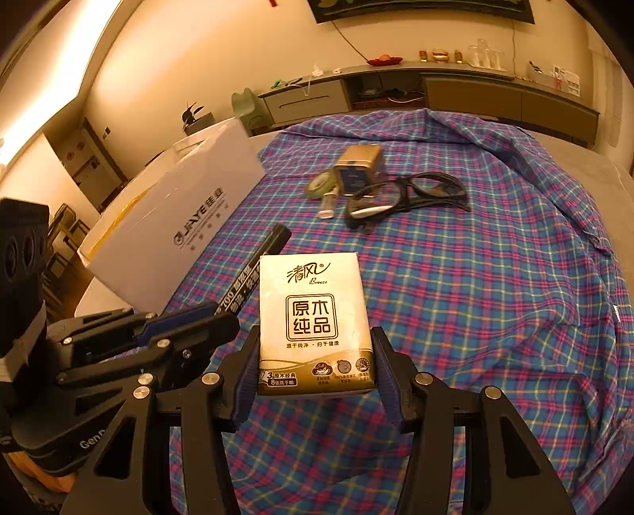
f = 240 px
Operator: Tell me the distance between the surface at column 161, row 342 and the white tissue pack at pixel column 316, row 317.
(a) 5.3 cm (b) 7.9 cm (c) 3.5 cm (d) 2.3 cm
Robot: (b) 7.9 cm
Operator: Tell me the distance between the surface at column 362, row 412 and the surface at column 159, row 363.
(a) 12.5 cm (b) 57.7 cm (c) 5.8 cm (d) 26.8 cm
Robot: (a) 12.5 cm
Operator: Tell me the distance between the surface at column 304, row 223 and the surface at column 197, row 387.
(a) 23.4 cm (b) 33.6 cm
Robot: (a) 23.4 cm
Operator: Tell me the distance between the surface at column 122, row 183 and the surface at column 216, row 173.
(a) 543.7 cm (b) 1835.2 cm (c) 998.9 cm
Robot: (a) 543.7 cm
